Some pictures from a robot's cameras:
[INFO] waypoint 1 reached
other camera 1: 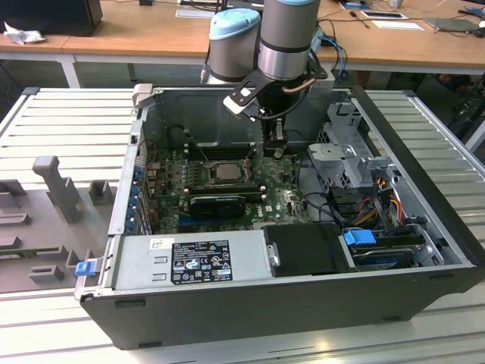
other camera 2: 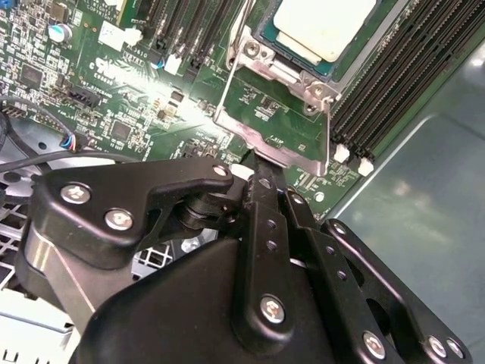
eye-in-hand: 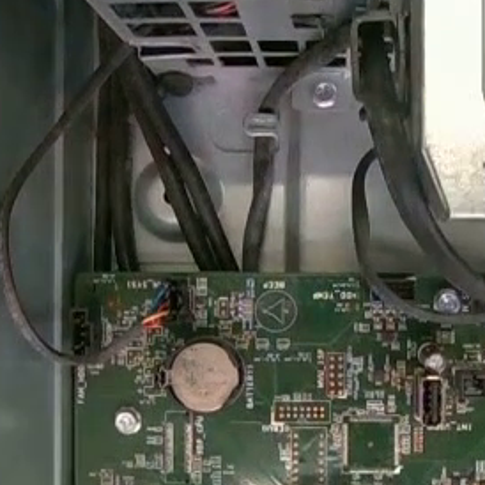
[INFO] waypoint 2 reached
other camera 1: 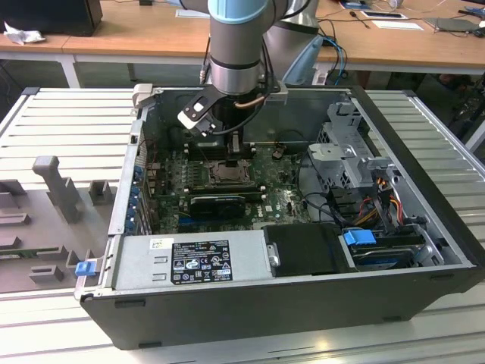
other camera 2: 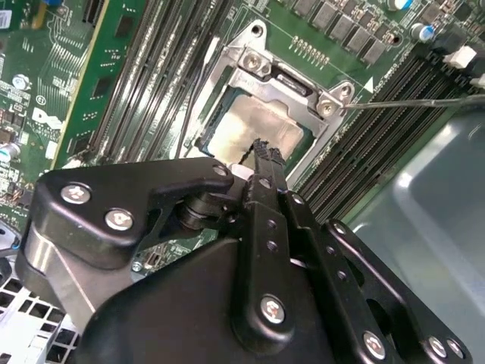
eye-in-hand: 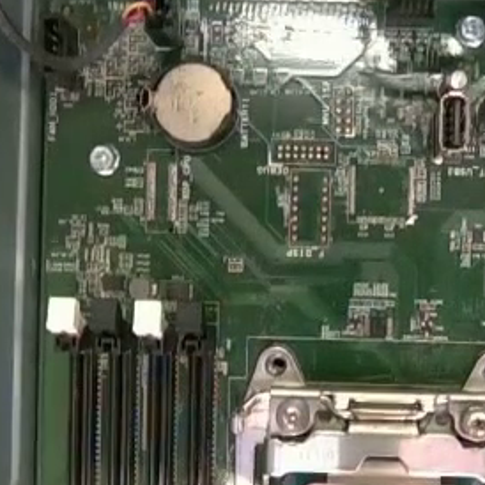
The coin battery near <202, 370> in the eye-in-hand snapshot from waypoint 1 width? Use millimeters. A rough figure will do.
22 millimeters

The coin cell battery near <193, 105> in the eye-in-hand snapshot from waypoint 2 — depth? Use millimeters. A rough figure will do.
176 millimeters

